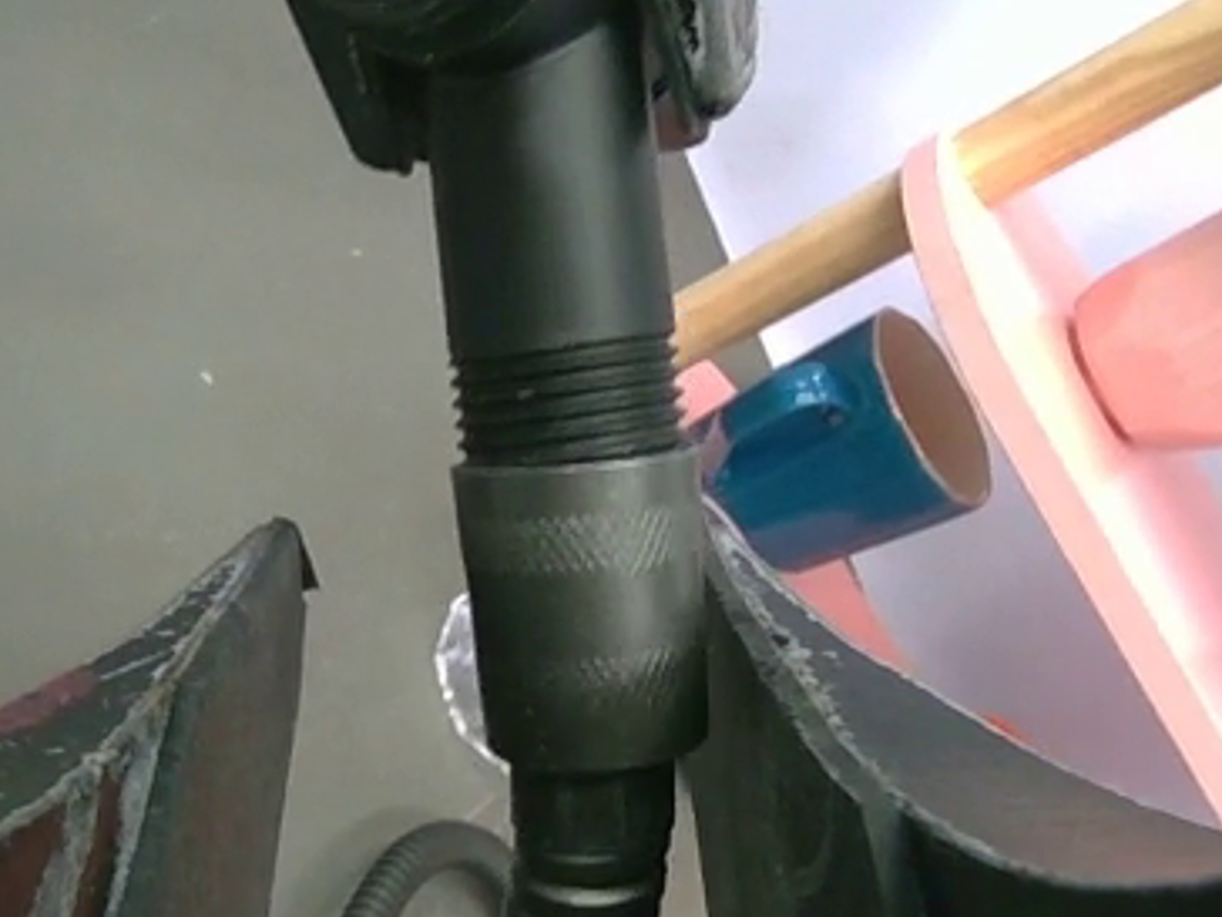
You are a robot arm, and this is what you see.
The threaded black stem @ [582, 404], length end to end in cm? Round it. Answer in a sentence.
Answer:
It comes to about 2 cm.
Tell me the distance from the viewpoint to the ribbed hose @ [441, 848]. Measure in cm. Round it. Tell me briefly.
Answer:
About 39 cm.
